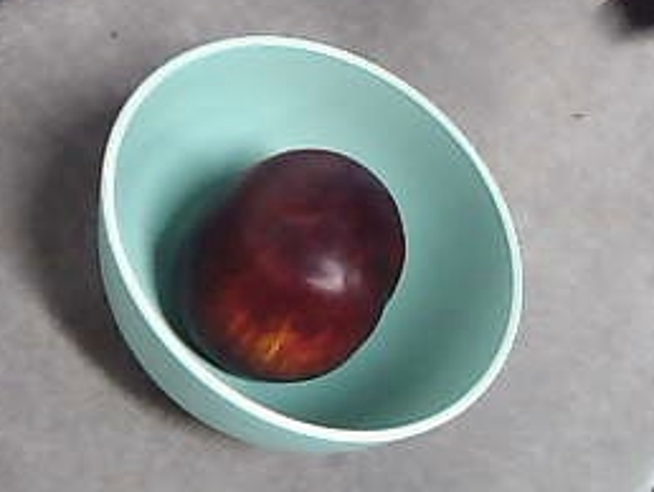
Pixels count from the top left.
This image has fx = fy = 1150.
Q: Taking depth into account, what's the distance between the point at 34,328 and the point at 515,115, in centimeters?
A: approx. 20.5 centimeters
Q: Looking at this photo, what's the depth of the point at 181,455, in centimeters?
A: approx. 31.8 centimeters
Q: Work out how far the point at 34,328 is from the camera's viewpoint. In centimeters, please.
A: approx. 31.8 centimeters
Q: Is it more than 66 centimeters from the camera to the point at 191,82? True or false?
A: false
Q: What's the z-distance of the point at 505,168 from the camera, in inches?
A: approx. 16.6 inches
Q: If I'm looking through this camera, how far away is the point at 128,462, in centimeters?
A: approx. 31.1 centimeters
